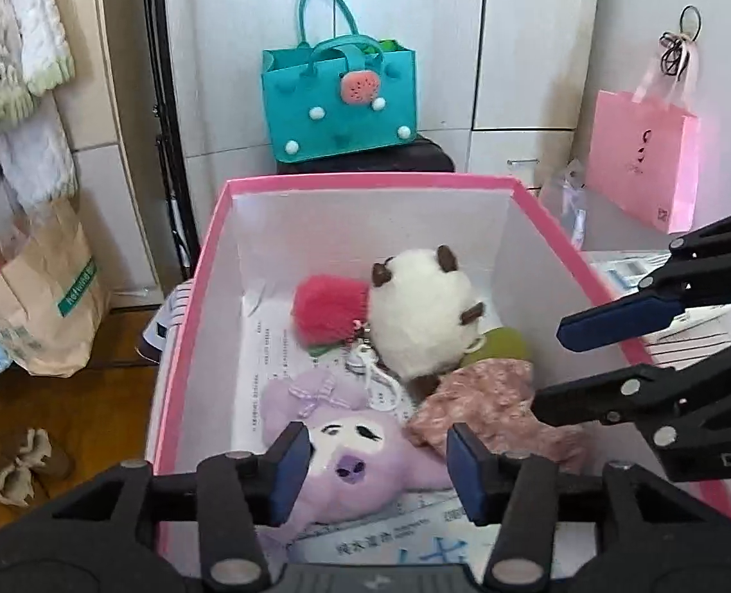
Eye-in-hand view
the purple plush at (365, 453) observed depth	23 centimetres.
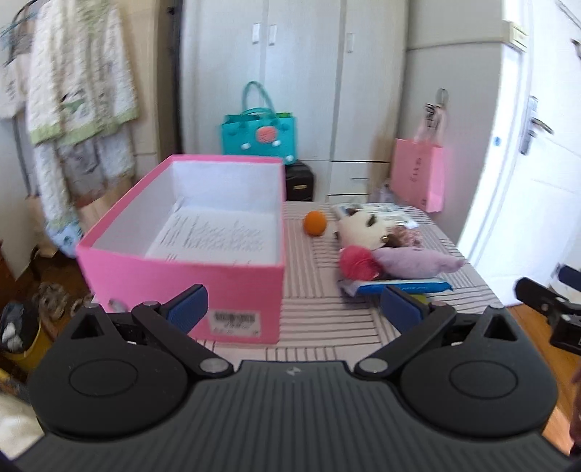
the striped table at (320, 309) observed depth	31 centimetres.
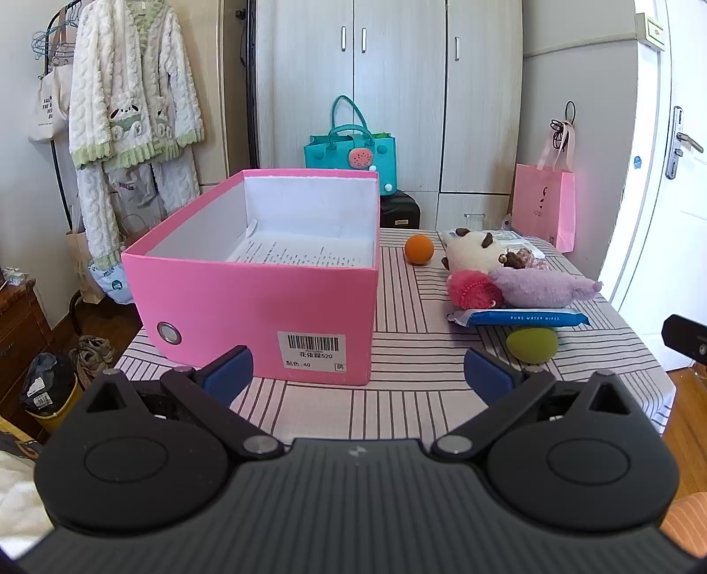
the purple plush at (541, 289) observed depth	26 centimetres.
